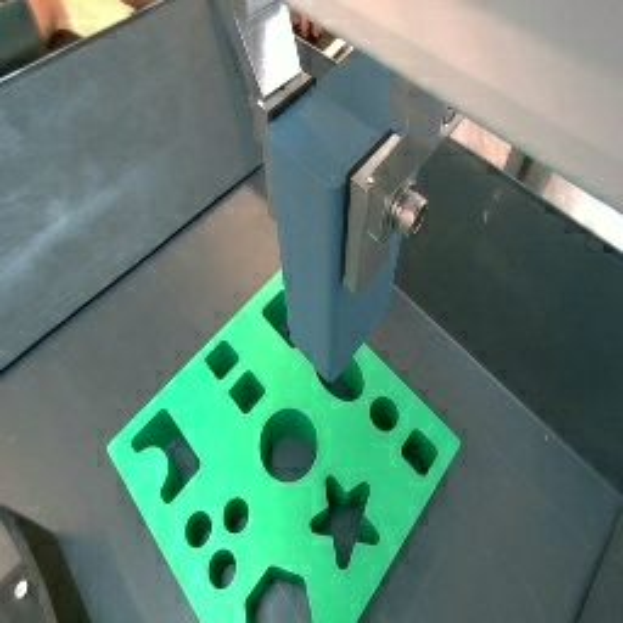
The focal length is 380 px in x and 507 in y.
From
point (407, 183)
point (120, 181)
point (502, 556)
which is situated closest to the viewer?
point (407, 183)

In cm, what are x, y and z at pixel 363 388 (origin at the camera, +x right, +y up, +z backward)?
(5.8, -5.7, -37.2)

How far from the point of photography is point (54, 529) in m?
0.36

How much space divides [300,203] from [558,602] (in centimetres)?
37.0

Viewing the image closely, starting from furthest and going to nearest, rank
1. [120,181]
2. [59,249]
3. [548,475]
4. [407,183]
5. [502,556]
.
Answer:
[120,181] > [59,249] > [548,475] > [502,556] > [407,183]

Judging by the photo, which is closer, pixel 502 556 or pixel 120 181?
pixel 502 556

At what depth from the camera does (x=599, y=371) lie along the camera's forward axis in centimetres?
33.4

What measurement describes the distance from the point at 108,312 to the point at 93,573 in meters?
0.23

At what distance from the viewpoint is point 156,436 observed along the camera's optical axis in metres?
0.37

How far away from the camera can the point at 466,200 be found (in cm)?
36.6

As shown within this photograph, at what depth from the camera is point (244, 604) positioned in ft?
0.95

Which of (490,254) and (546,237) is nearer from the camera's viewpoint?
(546,237)

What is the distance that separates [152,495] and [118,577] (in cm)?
7.6

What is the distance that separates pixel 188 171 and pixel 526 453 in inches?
19.37

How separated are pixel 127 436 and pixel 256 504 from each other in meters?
0.13

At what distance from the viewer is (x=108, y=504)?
1.214 ft

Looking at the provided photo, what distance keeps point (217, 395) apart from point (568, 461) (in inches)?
13.99

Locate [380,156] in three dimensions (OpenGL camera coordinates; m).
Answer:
(0.023, 0.034, -0.112)

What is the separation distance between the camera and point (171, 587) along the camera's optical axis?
1.107 feet

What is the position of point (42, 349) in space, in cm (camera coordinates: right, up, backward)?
(-31.4, -3.4, -45.1)

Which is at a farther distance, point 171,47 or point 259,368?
point 171,47

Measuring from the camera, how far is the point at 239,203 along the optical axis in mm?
555

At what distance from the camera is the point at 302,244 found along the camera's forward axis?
13.9cm
